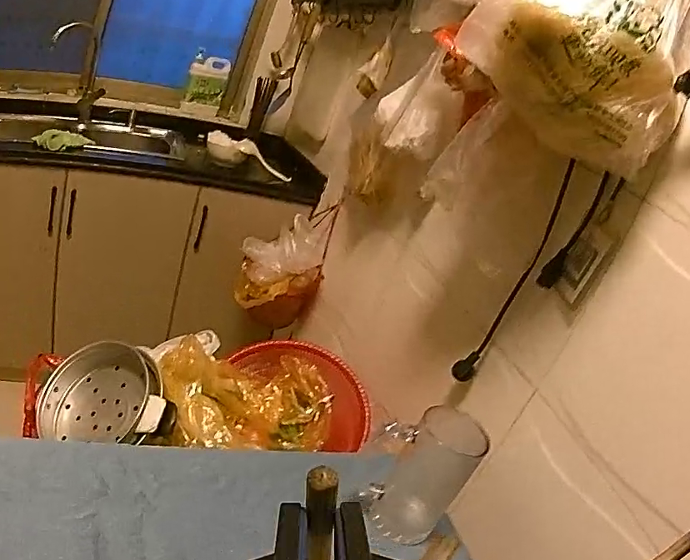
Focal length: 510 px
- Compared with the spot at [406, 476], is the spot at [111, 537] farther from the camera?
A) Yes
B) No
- B
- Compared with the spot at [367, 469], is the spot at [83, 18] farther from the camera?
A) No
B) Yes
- B
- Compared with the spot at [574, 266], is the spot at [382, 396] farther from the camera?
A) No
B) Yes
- B
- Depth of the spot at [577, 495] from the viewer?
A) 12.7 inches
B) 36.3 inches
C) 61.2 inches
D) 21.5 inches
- D
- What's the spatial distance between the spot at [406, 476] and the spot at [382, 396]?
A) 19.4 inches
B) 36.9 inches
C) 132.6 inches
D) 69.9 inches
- A
